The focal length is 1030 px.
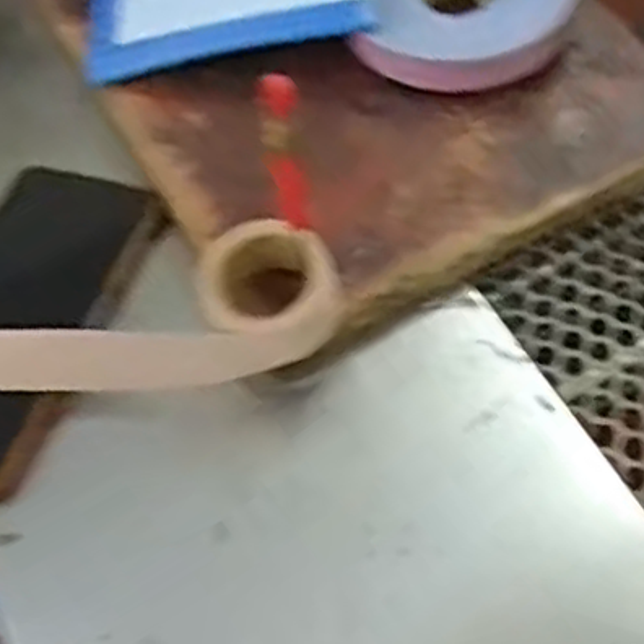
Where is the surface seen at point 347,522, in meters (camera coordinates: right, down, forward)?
(0.011, 0.080, 0.408)

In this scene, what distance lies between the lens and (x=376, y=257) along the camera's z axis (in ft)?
1.497

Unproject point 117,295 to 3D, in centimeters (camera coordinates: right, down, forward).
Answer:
(-9.1, -1.1, 49.3)

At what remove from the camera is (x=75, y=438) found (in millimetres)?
441

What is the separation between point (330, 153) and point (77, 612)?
225mm

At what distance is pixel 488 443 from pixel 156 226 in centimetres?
19.0

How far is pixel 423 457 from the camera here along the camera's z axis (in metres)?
0.417

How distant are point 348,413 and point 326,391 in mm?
20

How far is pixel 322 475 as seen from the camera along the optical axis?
42.2 cm

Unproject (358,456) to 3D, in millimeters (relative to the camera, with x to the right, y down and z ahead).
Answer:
(16, 56, 423)

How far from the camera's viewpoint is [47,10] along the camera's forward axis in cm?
58.5

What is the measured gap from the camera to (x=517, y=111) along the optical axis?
0.501 meters

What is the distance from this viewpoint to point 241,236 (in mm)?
438

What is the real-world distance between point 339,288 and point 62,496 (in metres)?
0.141

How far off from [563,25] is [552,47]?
0.012 m

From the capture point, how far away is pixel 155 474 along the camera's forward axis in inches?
16.83

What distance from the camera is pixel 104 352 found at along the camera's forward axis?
440mm
